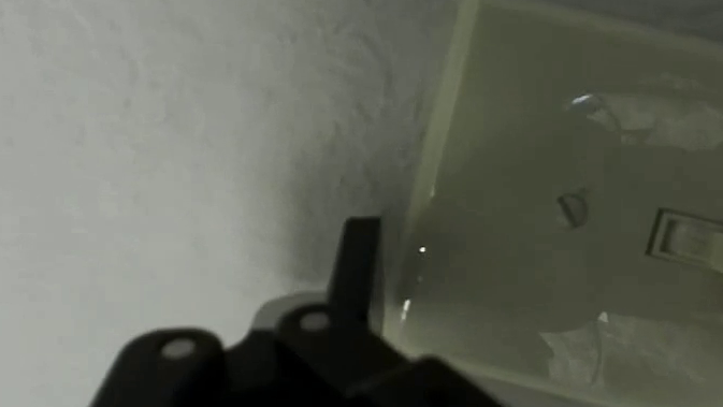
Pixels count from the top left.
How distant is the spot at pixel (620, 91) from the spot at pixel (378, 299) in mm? About 63 mm apart.
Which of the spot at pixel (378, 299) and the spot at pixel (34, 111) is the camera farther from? It would be the spot at pixel (34, 111).
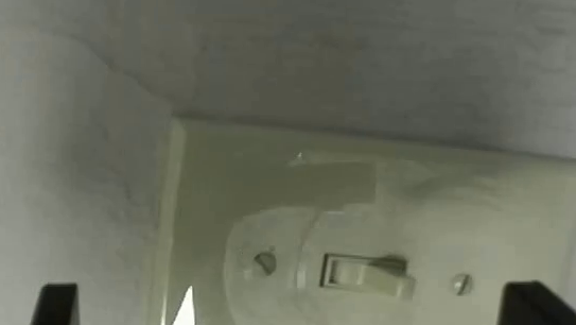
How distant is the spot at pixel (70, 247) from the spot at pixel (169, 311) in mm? About 36 mm apart.
